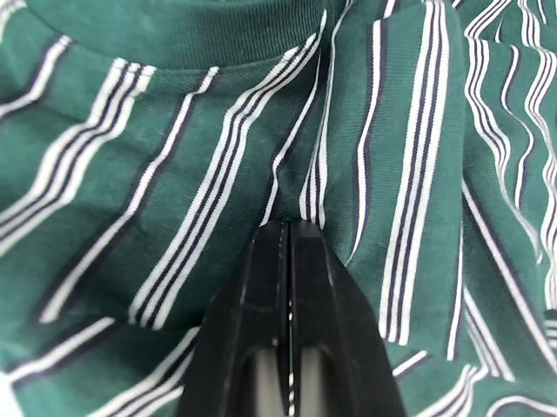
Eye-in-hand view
Operator: Is the surface at column 61, row 109 nearer than 2 inches to the camera or not?
A: No
B: Yes
Robot: A
Operator: In this picture, how far from the camera is the striped fabric at column 365, row 156?
A: 29.5 inches
B: 3.6 inches
C: 7.2 inches
D: 14.6 inches
Robot: B
Operator: distance camera the surface at column 399, row 394
A: 2.1 inches
B: 1.3 inches
Robot: A
